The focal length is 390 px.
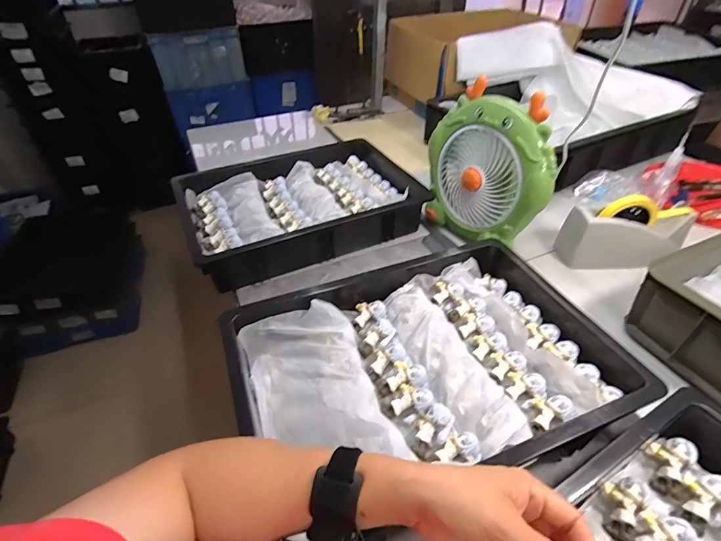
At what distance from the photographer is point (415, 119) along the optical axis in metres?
1.396

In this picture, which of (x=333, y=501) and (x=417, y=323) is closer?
(x=333, y=501)

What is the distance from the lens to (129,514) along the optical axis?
265 millimetres

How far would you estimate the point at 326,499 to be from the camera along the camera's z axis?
0.897ft

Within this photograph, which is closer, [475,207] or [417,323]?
[417,323]

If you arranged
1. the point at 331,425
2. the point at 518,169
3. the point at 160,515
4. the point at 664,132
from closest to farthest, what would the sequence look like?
the point at 160,515, the point at 331,425, the point at 518,169, the point at 664,132

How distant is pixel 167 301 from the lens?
78.76 inches

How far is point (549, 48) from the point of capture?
1064 mm

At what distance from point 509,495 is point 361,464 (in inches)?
4.09

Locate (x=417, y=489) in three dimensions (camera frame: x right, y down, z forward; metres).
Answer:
(0.039, 0.149, 0.262)

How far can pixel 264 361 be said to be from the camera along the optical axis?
1.734 feet

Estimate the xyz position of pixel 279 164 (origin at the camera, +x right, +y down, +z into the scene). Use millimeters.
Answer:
(-199, -260, 947)

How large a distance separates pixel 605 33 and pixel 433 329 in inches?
59.33

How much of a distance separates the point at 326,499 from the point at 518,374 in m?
0.310

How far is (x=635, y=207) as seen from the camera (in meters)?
0.648

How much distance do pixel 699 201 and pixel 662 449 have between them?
68.9 centimetres

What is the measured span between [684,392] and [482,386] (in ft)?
0.687

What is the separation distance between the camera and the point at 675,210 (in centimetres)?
67.9

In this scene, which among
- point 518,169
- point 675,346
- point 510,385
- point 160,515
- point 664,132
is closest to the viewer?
point 160,515

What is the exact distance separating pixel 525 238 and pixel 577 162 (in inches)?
9.74

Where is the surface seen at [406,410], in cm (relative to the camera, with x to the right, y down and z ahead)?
(5.5, 16.8, 46.3)

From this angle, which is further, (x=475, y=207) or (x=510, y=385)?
(x=475, y=207)

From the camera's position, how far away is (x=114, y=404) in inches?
62.93
